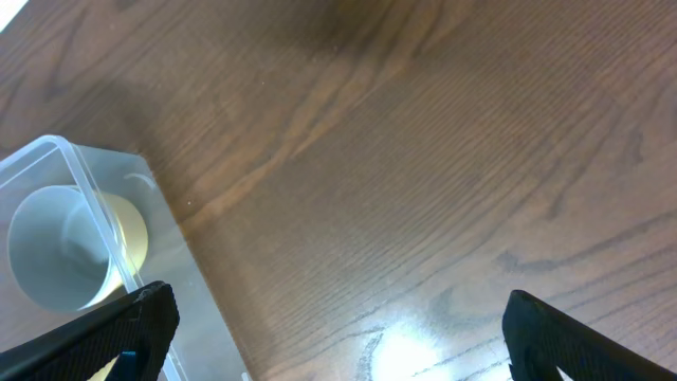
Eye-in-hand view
how much left or right till im lined up with the container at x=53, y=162
Answer:
Left 0.25 metres
how far ahead along the gripper direction is the cream-coloured cup
Answer:
Approximately 0.21 metres
For the cream-coloured cup, what's the left/right correction for the gripper?
Answer:
Left 0.28 metres
Tool tip moves 0.1 metres along its heading. Still short of the container afterwards?
Answer:
Yes
